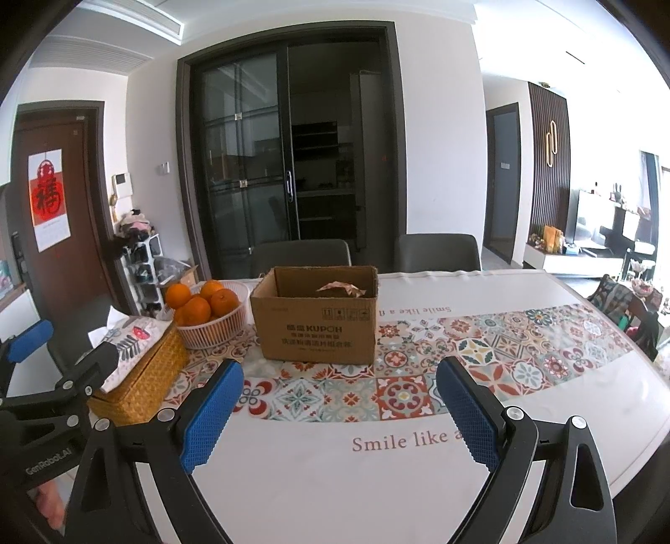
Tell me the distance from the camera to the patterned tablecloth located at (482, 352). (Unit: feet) 1.6 feet
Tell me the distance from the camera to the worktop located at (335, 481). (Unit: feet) 0.9 feet
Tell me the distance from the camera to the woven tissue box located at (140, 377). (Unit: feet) 1.1 feet
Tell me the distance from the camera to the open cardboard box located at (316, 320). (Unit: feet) 1.5 feet
